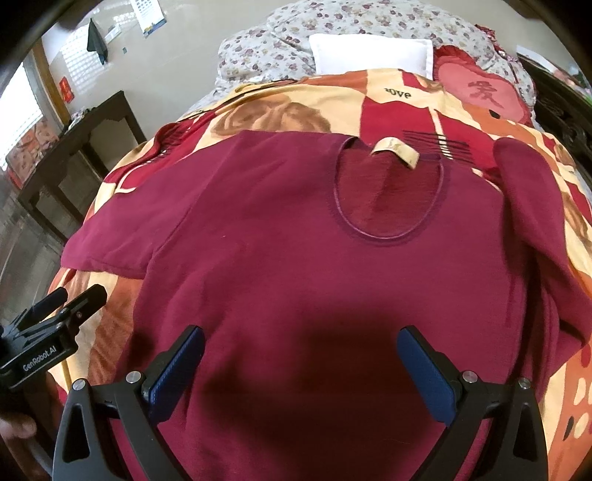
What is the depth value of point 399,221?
About 16.2cm
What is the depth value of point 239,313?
About 16.6cm
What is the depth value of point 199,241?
About 18.8cm
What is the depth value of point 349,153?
About 18.3cm
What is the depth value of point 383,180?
About 16.5cm
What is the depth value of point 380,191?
About 16.7cm
